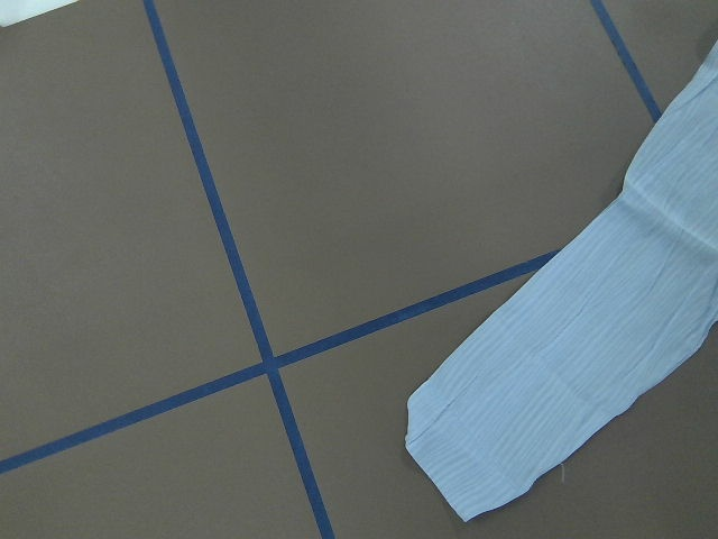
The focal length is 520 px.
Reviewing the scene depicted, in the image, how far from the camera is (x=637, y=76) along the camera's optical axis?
47.7 cm

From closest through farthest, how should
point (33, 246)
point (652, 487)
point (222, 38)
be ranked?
1. point (652, 487)
2. point (33, 246)
3. point (222, 38)

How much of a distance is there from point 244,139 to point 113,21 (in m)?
0.181

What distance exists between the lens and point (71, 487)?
42.2 cm

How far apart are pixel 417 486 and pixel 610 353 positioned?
19.1 cm

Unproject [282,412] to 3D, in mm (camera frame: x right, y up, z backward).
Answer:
(-64, -115, -429)

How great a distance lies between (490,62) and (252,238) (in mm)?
272

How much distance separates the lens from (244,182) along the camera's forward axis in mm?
467

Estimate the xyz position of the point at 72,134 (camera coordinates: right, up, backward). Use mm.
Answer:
(-265, 128, -480)

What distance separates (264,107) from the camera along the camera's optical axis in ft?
1.576

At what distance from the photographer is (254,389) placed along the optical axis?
433mm

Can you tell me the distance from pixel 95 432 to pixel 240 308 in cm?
15.5

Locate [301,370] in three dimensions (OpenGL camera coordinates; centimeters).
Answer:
(-4.9, -8.1, -43.5)

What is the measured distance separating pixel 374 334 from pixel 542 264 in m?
0.156

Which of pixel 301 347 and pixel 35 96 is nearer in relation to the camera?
pixel 301 347

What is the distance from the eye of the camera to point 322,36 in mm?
492

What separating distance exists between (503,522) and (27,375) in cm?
40.9

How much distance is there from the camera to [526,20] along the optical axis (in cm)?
49.0

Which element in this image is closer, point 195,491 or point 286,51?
point 195,491

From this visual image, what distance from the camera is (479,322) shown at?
44.0cm

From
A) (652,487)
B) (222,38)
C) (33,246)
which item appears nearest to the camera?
(652,487)

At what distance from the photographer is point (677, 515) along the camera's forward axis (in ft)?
1.332
